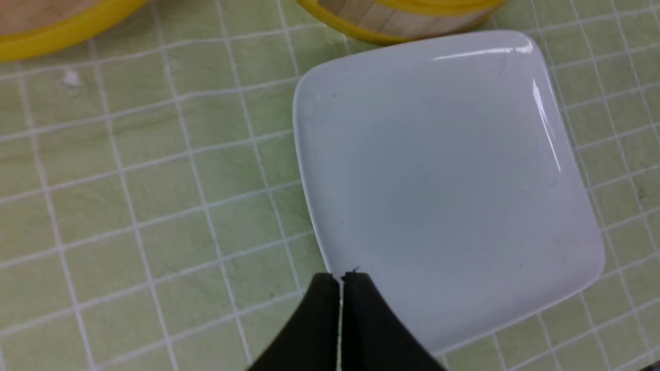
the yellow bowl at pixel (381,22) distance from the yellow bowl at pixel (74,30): 213mm
